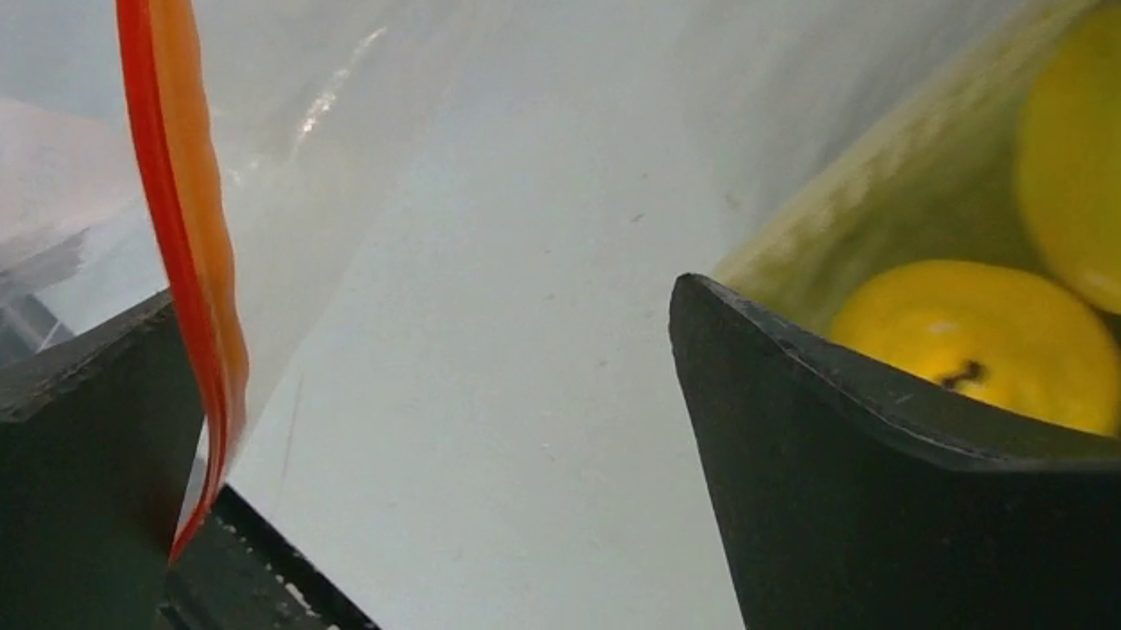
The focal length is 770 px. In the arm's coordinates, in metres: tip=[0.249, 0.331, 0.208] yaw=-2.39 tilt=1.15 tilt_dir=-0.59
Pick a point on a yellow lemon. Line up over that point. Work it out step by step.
Yellow lemon: pixel (975, 326)
Where the gripper would land: (655, 331)
Offset right in the picture ≈ 0.101 m
Offset up in the picture ≈ -0.005 m
Picture right, in the arm's axes = (cos(yaw), sin(yaw)) = (cos(-2.39), sin(-2.39)) = (-0.731, -0.683)
Picture up, in the arm's axes = (-sin(yaw), cos(yaw)) = (0.683, -0.731)
Move = offset right × picture right + offset up × picture up = 0.101 × (-0.731, -0.683) + (-0.005) × (0.683, -0.731) = (-0.077, -0.065) m
Target = tip + move = (0.249, 0.331) + (-0.077, -0.065) = (0.172, 0.266) m
Length of the move = √((-0.077)² + (-0.065)²) = 0.101 m
Already lined up (within 0.02 m)? 0.101 ≥ 0.02, so no
